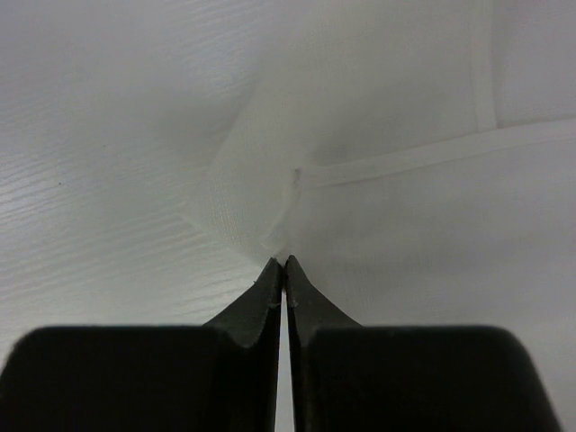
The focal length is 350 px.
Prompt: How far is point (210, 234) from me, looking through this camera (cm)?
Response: about 17.5 centimetres

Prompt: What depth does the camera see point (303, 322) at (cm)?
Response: about 8.2 centimetres

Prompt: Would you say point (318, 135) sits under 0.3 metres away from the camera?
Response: yes

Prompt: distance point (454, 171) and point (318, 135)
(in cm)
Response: about 6.4 centimetres

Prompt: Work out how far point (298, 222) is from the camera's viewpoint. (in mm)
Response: about 167 millimetres

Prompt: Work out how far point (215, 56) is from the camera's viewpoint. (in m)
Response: about 0.166 metres

